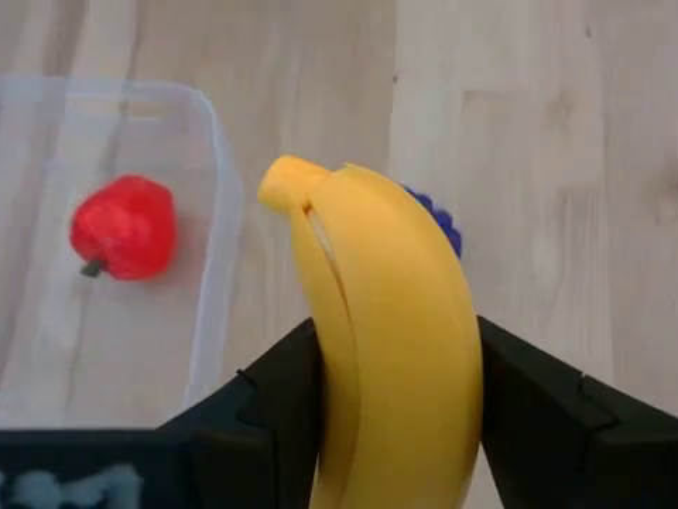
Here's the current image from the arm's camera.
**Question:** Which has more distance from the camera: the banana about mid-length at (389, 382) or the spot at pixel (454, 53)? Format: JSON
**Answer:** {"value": "spot at pixel (454, 53)"}

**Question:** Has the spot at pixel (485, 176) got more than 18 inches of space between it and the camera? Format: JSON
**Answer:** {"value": false}

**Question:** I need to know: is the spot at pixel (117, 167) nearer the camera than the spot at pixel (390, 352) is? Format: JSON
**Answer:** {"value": false}

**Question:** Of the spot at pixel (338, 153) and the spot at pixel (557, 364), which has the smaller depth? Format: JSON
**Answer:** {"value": "spot at pixel (557, 364)"}

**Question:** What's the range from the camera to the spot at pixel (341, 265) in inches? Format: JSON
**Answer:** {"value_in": 3.1}

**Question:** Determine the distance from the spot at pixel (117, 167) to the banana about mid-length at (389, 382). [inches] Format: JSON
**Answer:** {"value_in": 11.8}

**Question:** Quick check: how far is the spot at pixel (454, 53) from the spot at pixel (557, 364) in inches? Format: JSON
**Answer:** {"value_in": 11.4}

